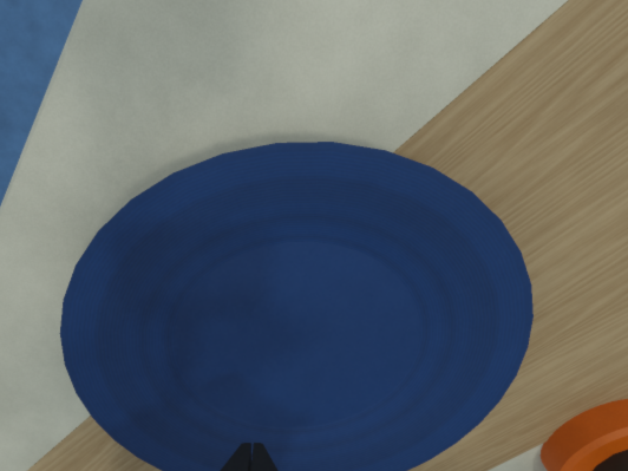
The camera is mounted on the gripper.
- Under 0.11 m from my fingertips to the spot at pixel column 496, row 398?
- nope
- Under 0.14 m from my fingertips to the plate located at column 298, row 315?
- yep
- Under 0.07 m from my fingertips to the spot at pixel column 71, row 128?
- nope
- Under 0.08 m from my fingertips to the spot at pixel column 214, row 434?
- nope
